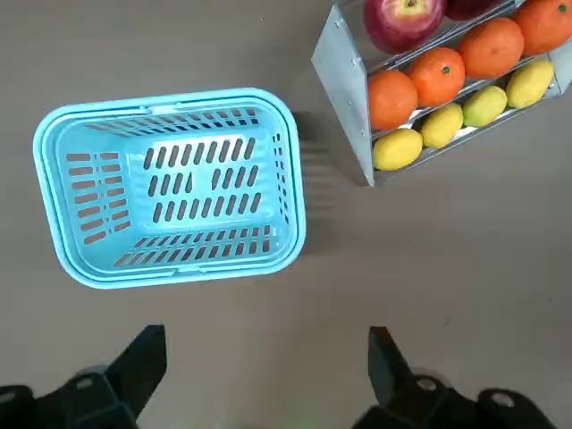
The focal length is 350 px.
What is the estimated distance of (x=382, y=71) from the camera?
0.429 meters

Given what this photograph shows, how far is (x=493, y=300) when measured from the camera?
66.4 cm

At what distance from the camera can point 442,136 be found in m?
0.550

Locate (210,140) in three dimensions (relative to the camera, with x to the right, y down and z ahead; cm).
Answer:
(-13.2, -13.5, 59.3)

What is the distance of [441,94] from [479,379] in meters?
0.580

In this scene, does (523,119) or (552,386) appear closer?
(523,119)

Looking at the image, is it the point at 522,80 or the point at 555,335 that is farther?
the point at 555,335

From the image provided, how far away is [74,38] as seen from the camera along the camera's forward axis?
556mm

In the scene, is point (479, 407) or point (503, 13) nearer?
point (479, 407)

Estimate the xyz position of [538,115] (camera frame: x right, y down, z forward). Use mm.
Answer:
(438, -181, 600)

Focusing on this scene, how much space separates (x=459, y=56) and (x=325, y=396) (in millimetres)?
635

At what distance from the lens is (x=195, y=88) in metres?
0.576

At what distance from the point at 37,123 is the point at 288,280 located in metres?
0.508

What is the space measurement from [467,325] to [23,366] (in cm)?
86.3

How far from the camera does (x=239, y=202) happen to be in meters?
0.613

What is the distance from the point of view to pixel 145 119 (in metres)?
0.449

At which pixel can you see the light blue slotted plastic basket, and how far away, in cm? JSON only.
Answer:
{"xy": [171, 186], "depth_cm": 60.5}

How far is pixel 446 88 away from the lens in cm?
44.0
